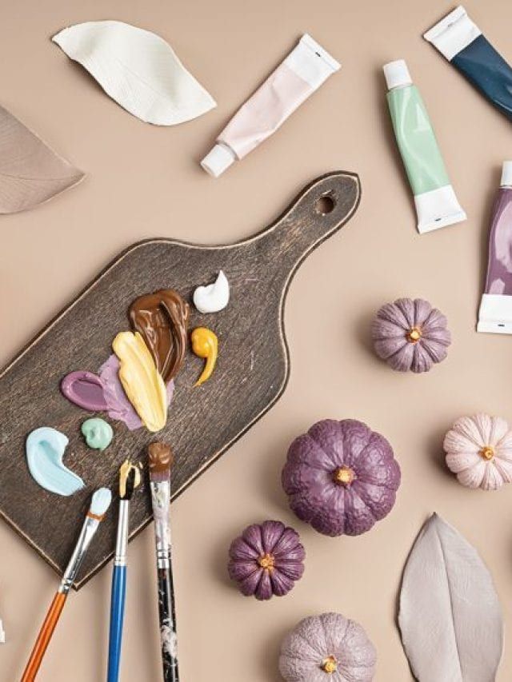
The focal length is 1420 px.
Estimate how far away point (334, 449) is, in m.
0.768
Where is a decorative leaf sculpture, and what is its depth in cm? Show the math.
Position in the image: (137, 70)
Edge pixels: (65, 29), (204, 112)
Apparent size = sqrt((204 - 65)**2 + (112 - 29)**2) = 162 px
Real size ~ 9.4 cm
Distance = focal length * real size / apparent size = 1420 * 9.4 / 162 = 82.4 cm
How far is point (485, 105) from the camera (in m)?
0.845
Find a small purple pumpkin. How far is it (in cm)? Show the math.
Position in the image: (341, 477)
Edge pixels: (306, 433), (375, 520)
Apparent size = sqrt((375 - 306)**2 + (520 - 433)**2) = 111 px
Real size ~ 6.0 cm
Distance = focal length * real size / apparent size = 1420 * 6.0 / 111 = 76.8 cm
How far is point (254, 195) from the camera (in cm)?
82.4
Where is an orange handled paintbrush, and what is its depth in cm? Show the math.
Position in the image: (68, 580)
Edge pixels: (25, 681), (106, 488)
Apparent size = sqrt((106 - 25)**2 + (681 - 488)**2) = 209 px
Real size ~ 11.4 cm
Distance = focal length * real size / apparent size = 1420 * 11.4 / 209 = 77.5 cm
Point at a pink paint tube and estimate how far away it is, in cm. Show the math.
Position in the image: (271, 104)
Edge pixels: (207, 171), (324, 49)
Apparent size = sqrt((324 - 207)**2 + (171 - 49)**2) = 169 px
Real size ~ 9.8 cm
Distance = focal length * real size / apparent size = 1420 * 9.8 / 169 = 82.3 cm
